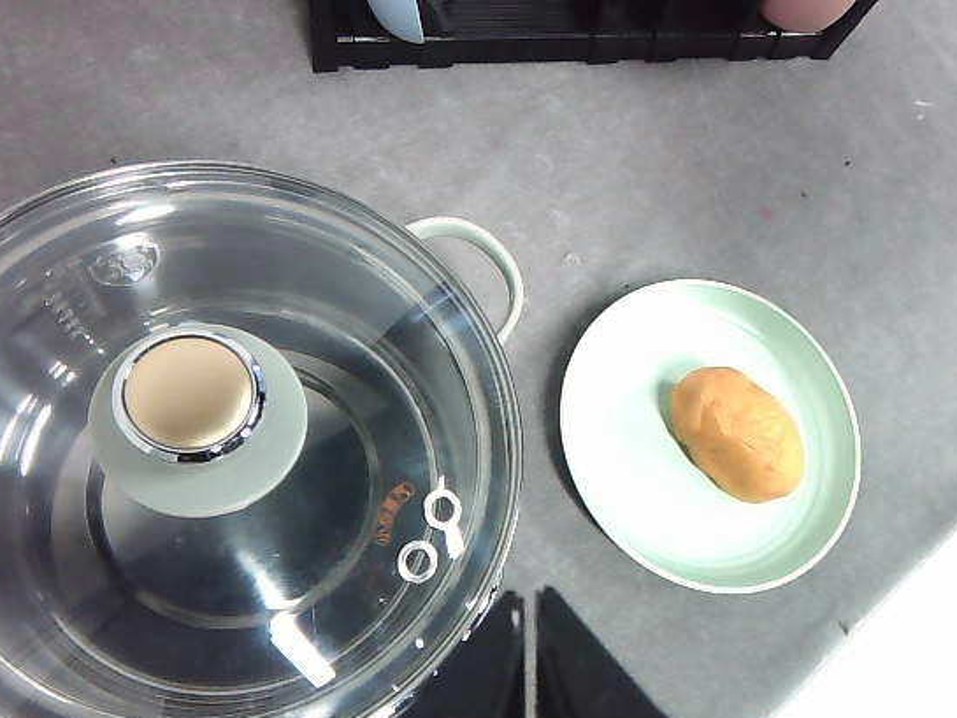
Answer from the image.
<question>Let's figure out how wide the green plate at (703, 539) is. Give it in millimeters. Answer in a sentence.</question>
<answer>The green plate at (703, 539) measures 203 millimeters across.</answer>
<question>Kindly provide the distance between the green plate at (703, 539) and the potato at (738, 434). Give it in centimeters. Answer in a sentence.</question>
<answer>The segment joining the green plate at (703, 539) and the potato at (738, 434) has a length of 7.5 centimeters.</answer>
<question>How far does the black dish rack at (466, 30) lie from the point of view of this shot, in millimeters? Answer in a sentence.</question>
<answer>Along the camera's viewing axis, the black dish rack at (466, 30) is 542 millimeters out.</answer>
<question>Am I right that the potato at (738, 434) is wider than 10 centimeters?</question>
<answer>No.</answer>
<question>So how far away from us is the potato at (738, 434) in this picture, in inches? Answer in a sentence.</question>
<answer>In this image, the depth of the potato at (738, 434) is roughly 18.6 inches.</answer>
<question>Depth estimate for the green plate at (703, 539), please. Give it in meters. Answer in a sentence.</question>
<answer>From the viewpoint of this photo, the green plate at (703, 539) is 0.502 meters away.</answer>
